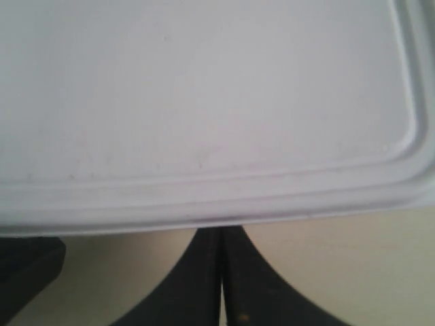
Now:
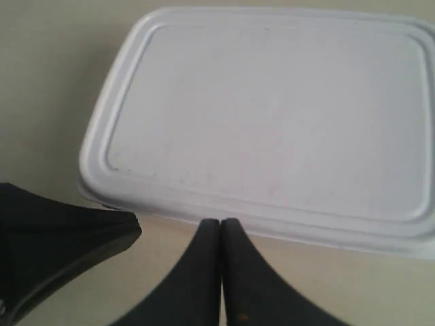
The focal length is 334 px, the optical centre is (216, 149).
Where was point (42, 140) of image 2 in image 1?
out of view
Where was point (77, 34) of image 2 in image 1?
out of view
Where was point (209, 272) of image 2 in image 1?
on the gripper
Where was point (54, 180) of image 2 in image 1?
out of view
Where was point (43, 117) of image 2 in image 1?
out of view
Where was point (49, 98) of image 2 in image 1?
out of view
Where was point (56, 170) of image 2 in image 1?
out of view
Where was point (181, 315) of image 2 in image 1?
on the gripper
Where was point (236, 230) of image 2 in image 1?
on the gripper
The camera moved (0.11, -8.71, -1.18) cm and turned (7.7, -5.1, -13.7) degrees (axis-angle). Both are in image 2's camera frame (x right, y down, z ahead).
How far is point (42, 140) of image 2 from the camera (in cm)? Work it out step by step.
Match in image 1: out of view, so can't triangulate
Estimated depth ≈ 28.1 cm
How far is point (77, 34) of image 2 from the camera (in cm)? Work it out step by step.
Match in image 1: out of view, so can't triangulate
Estimated depth ≈ 33.4 cm
